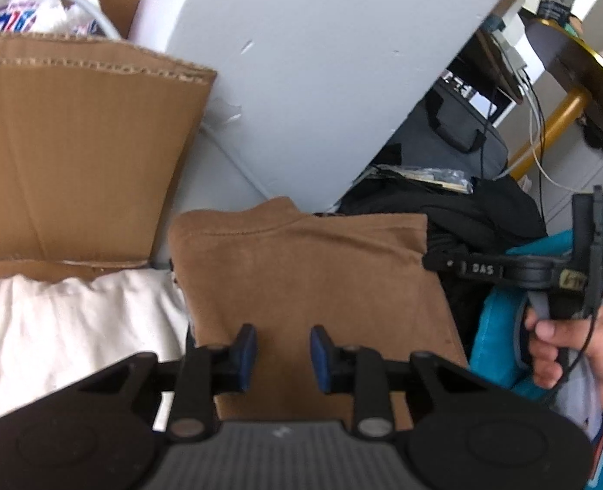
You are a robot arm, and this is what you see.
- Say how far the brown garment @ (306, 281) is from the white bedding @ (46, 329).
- 21.1 centimeters.
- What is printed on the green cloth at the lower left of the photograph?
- The cloth there is white, with no visible print.
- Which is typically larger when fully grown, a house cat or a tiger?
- A tiger.
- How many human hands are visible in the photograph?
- There is one human hand visible.
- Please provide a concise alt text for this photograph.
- A gripper faces folded fabric beside a cardboard box, with another handheld device in view.
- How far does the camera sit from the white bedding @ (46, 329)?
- 18.8 centimeters.
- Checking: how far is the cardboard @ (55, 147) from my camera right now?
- 14.4 centimeters.
